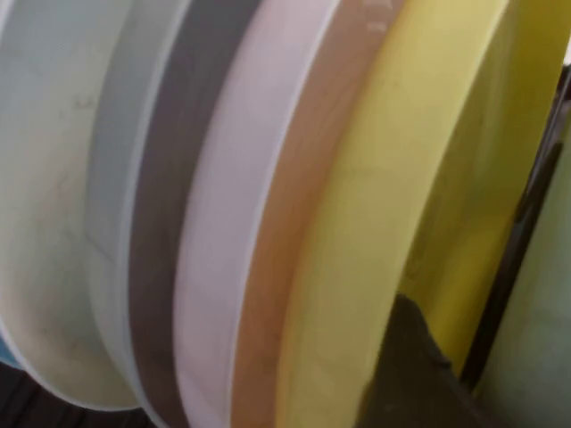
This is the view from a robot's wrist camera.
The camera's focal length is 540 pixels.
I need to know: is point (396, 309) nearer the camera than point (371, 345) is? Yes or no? No
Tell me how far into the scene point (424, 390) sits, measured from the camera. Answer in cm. 7.4
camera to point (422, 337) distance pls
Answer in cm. 9.1
